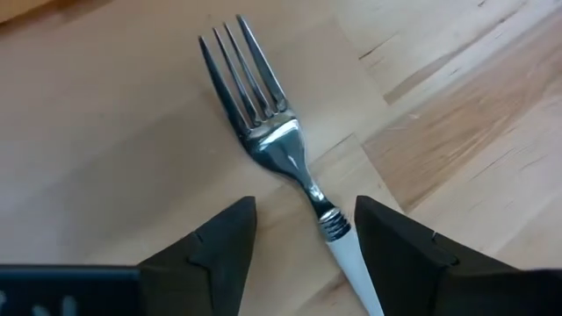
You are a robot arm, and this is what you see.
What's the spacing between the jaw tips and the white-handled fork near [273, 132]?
35mm.
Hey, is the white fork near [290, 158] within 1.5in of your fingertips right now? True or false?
True.
